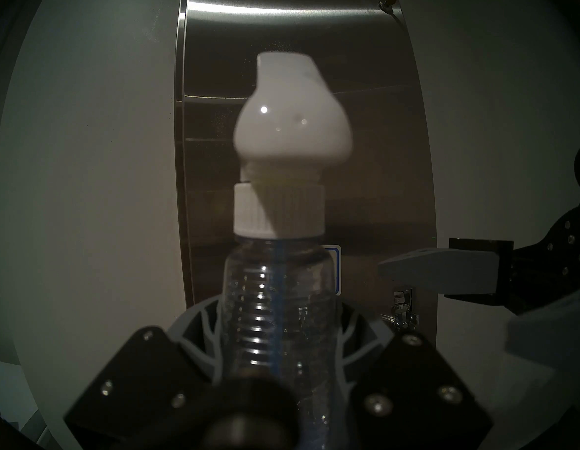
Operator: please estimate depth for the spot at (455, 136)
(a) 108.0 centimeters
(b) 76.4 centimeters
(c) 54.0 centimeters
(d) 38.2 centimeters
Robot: d
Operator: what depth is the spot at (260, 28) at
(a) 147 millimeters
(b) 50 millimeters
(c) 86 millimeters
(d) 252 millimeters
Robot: d
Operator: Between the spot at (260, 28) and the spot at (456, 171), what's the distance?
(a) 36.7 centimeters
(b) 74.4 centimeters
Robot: a
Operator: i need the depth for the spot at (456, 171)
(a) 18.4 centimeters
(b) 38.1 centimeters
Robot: b
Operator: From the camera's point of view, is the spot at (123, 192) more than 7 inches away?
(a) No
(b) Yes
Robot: b
